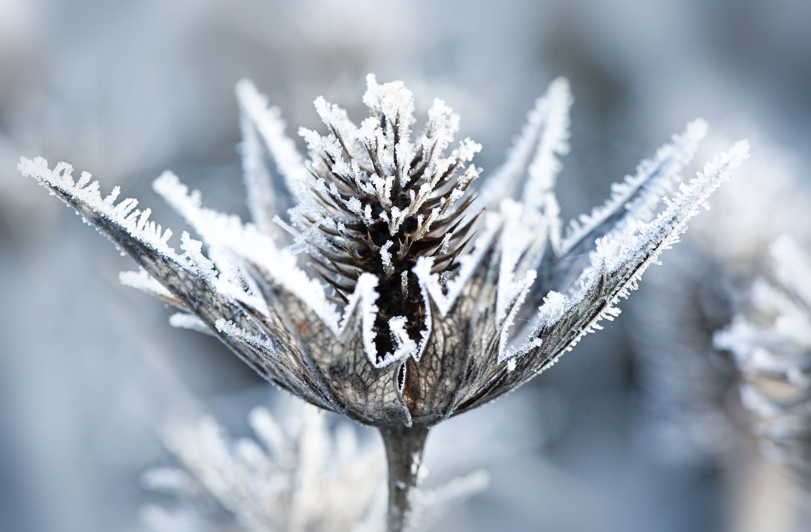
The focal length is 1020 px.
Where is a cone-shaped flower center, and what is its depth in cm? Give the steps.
Pixel: (386, 203)
Opposite edges: (381, 356), (389, 84)
Span in pixels = √((389 - 381)² + (356 - 84)²) = 272 px
Actual span ≈ 2.4 cm
Depth = focal length · actual span / span in pixels = 1020 · 2.4 / 272 = 9.0 cm
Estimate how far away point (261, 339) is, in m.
0.086
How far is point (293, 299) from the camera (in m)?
0.079
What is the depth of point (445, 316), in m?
0.081
